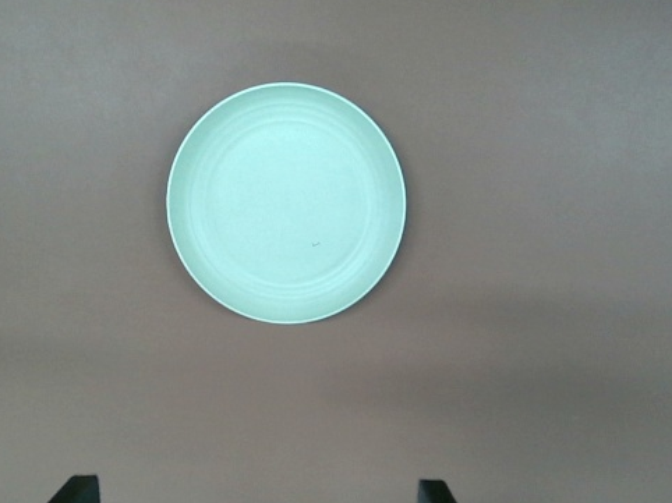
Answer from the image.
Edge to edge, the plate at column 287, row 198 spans 22 centimetres.
